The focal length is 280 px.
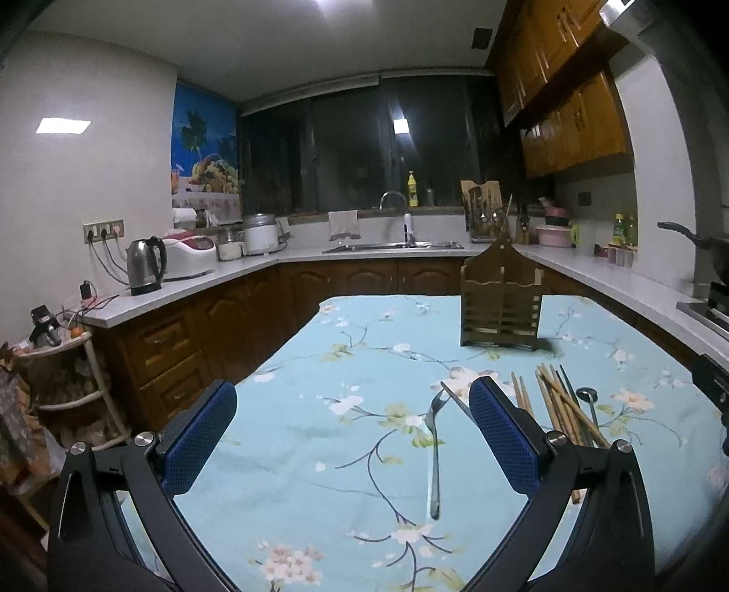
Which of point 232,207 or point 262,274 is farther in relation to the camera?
point 232,207

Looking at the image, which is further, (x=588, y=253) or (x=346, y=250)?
(x=346, y=250)

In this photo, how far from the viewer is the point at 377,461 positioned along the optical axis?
0.786 feet

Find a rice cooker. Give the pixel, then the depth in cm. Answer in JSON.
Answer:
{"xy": [189, 254], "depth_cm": 111.4}

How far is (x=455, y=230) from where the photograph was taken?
1850 mm

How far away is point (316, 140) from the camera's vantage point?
2122 millimetres

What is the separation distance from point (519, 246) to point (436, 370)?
58.37 inches

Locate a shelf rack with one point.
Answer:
[73, 387]

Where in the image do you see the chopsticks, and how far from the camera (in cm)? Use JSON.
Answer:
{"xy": [558, 405], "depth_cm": 26.2}

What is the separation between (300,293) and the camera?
1.679 meters

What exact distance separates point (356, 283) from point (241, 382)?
121.1cm

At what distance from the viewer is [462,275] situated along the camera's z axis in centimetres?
44.4

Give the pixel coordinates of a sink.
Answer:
(391, 246)

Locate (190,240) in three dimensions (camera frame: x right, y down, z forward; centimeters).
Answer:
(-74.3, -27.0, 113.2)

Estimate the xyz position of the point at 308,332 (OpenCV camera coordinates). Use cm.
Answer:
(-9.2, 7.1, 59.5)

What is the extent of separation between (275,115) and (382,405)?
8.691 feet

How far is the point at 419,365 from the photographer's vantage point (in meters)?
0.421

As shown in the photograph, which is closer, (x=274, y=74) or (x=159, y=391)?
(x=159, y=391)

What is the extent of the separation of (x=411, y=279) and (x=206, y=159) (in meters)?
1.820

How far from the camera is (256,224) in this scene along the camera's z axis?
1890 millimetres

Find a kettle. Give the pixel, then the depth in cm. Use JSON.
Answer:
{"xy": [145, 267], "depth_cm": 92.1}

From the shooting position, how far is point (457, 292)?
1440 mm

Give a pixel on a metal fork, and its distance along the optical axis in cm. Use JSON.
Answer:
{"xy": [434, 448], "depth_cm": 24.9}
